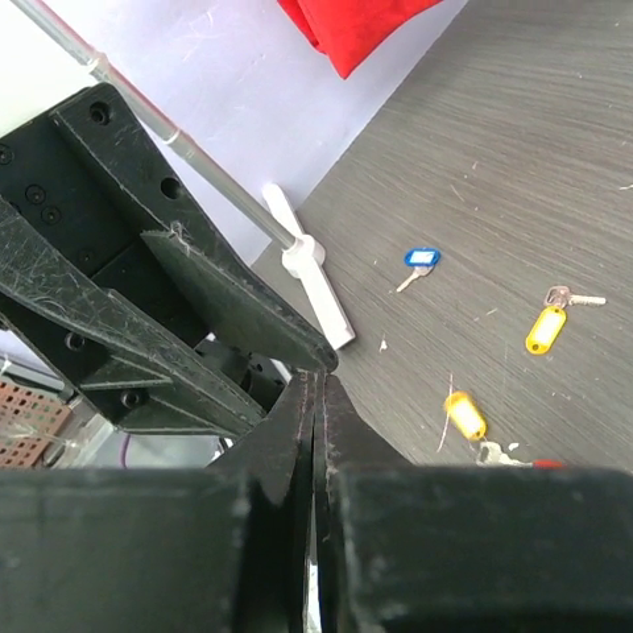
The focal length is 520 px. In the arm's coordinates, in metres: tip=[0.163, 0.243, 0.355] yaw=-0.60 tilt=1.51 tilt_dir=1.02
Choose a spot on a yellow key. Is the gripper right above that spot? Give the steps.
Yellow key: pixel (550, 322)
Where the gripper would land: (601, 565)
Error right in the picture ≈ 0.017 m (as if seen from straight overhead; perspective puts the point's pixel left of the landing spot)
Error up in the picture ≈ 0.200 m
Picture right, in the arm's axes = (cos(yaw), sin(yaw)) = (cos(-0.60), sin(-0.60)) = (0.825, -0.565)
Picture up, in the arm's axes = (-sin(yaw), cos(yaw)) = (0.565, 0.825)
Move = error right × picture right + error up × picture up = 0.017 × (0.825, -0.565) + 0.200 × (0.565, 0.825) = (0.127, 0.155) m
Goal = tip + move = (0.163, 0.243) + (0.127, 0.155) = (0.290, 0.398) m
Distance to move = √(0.127² + 0.155²) = 0.200 m
Lined up (within 0.02 m)? 0.200 ≥ 0.02, so no
